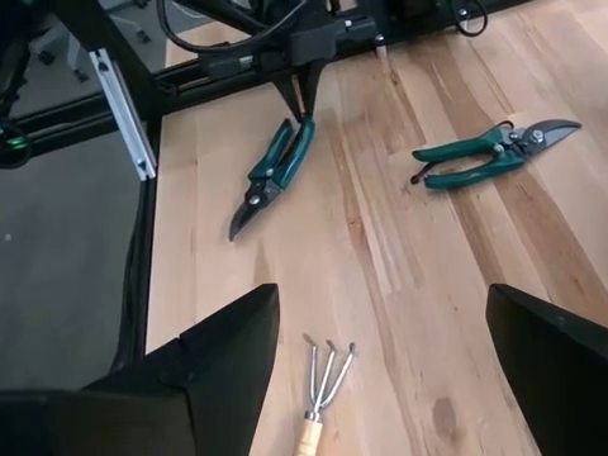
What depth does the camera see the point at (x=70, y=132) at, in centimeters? 60.9 centimeters.
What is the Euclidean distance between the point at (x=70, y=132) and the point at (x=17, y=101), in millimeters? 2446 millimeters.
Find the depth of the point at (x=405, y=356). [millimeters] 327 millimeters.
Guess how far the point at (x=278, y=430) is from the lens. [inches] 13.0 inches.
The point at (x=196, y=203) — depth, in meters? 0.484 meters.
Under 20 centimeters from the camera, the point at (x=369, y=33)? No.
